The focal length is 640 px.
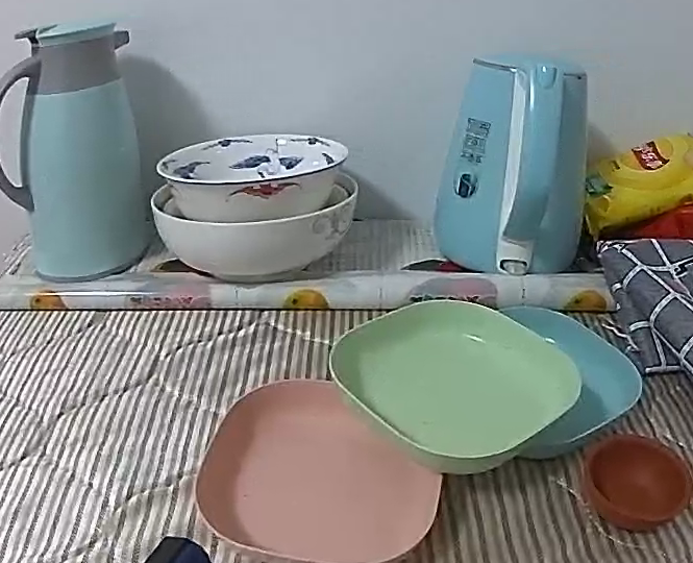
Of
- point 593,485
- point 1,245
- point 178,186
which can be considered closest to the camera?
point 593,485

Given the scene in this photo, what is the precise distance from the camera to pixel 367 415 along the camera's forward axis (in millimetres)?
358

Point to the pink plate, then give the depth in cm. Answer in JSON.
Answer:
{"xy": [317, 487], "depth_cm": 38.2}

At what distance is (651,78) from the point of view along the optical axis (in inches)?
25.61

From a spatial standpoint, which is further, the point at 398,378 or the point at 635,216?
the point at 635,216

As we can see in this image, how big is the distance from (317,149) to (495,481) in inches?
15.41

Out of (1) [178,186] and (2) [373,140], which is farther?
(2) [373,140]

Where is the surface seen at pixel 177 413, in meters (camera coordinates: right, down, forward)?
(-0.126, 0.092, 0.451)

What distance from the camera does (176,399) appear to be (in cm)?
46.3

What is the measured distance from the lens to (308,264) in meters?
0.577

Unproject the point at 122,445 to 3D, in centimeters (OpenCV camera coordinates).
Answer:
(-16.1, 10.8, 42.1)

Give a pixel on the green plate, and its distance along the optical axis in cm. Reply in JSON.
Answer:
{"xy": [458, 385], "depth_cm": 41.7}

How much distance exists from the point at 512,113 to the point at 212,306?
1.002 ft

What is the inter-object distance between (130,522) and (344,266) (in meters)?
0.338

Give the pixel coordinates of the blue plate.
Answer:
(593, 383)

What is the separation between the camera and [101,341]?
0.527 m

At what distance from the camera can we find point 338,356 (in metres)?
0.408

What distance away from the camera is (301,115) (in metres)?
0.679

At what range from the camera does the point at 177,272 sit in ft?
2.005

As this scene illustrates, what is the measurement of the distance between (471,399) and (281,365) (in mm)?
161
